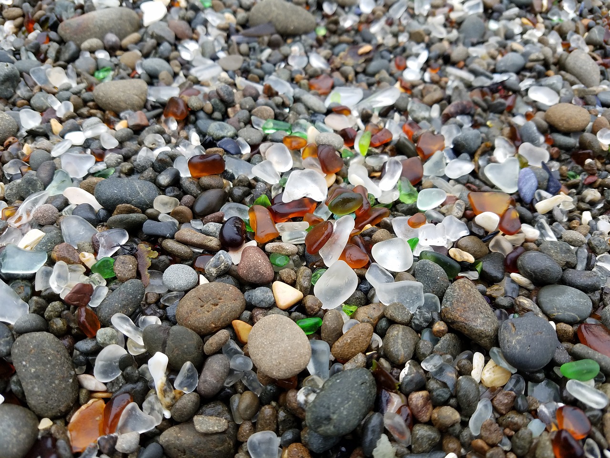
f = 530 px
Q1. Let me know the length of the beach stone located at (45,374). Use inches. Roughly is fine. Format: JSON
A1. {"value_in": 1}

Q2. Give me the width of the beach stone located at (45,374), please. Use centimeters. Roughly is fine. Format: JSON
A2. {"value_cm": 2}

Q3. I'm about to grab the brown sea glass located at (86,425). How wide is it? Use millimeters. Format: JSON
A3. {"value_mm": 12}

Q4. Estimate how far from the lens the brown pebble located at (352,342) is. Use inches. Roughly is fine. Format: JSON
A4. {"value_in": 7}

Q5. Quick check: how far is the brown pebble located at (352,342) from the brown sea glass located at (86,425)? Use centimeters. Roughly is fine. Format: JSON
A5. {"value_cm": 9}

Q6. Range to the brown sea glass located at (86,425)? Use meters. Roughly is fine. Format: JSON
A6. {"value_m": 0.18}

